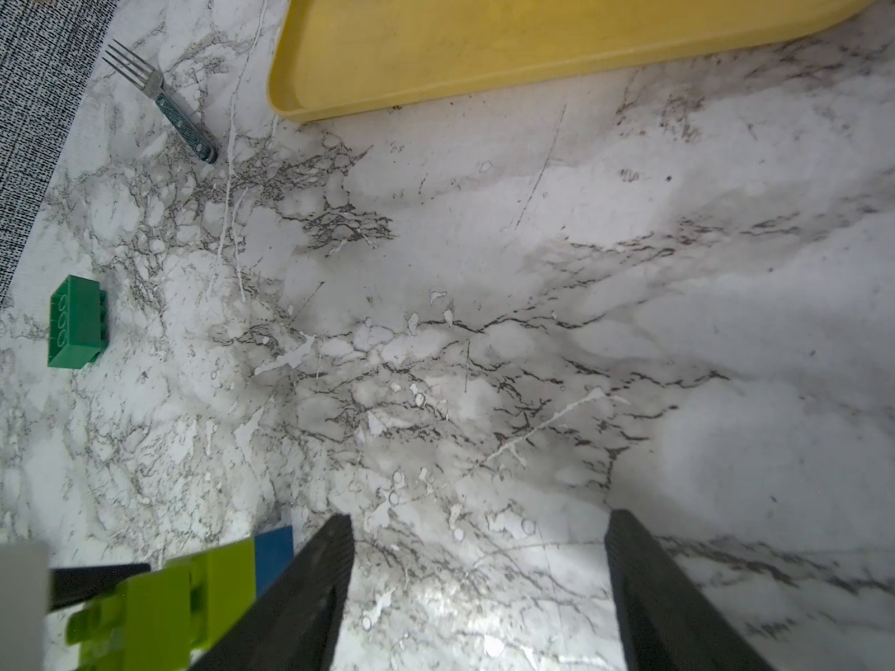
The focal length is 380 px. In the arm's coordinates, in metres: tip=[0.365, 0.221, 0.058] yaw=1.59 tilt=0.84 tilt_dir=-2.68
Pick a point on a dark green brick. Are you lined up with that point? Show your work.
Dark green brick: pixel (77, 321)
Where the gripper would land, going straight down: (534, 508)
Error right in the picture ≈ -0.361 m
Error up in the picture ≈ 0.103 m
Picture right, in the arm's axes = (cos(yaw), sin(yaw)) = (cos(1.59), sin(1.59)) = (-0.019, 1.000)
Picture up, in the arm's axes = (-sin(yaw), cos(yaw)) = (-1.000, -0.019)
Move = error right · picture right + error up · picture up = -0.361 · (-0.019, 1.000) + 0.103 · (-1.000, -0.019) = (-0.096, -0.363) m
Target = tip + move = (0.365, 0.221) + (-0.096, -0.363) = (0.269, -0.142) m
Length of the move = √((-0.096)² + (-0.363)²) = 0.375 m
Lined up (within 0.02 m)? 0.375 ≥ 0.02, so no
